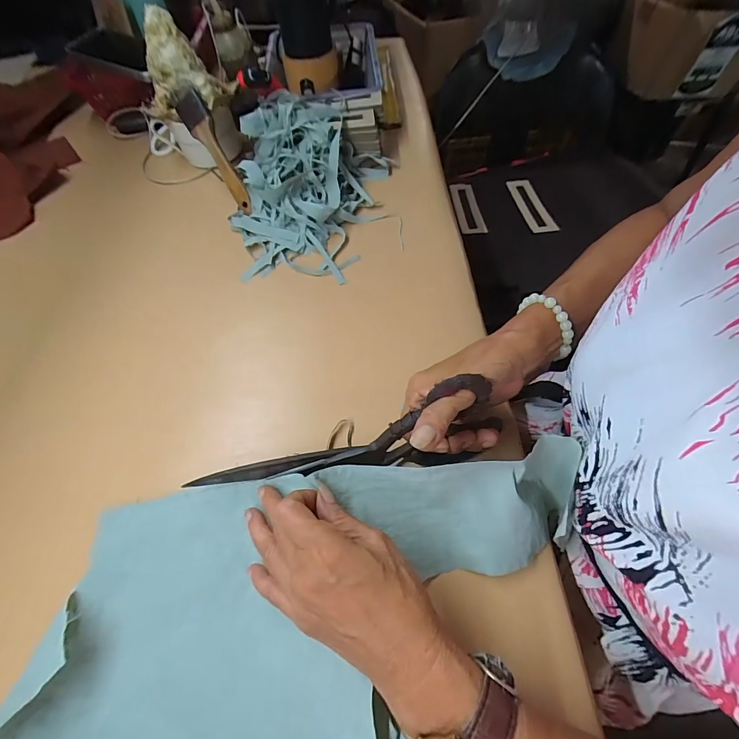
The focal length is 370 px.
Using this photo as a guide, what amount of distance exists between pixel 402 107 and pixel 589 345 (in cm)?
53.4

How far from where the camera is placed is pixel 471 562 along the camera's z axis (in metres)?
0.260

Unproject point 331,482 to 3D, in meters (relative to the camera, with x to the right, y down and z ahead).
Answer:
(-0.027, 0.080, 0.266)

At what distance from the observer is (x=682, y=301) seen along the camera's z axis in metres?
0.174

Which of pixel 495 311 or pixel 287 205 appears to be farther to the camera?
pixel 495 311

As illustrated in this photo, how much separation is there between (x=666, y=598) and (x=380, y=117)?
568 millimetres

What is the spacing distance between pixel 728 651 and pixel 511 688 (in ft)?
0.305

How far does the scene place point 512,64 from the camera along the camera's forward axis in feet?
2.443

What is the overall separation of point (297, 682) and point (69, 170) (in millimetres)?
700

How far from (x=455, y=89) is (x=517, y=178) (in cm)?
34.9

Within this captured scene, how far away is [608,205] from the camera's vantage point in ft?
2.486

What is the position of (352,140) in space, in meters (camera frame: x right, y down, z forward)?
(-0.021, -0.295, 0.482)

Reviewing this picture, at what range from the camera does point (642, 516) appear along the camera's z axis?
17.2cm

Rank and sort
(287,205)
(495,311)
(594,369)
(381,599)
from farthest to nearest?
(495,311) > (287,205) > (594,369) > (381,599)

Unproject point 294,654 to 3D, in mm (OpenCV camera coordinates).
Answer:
(-47, 178, 233)

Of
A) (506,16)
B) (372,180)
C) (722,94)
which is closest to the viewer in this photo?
(372,180)

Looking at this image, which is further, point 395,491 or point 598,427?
point 395,491

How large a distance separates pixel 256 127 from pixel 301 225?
146 millimetres

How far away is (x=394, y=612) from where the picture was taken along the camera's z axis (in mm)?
192

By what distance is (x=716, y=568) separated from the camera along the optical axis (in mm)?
154

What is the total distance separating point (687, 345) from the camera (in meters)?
0.169

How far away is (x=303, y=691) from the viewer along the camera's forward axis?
0.226m
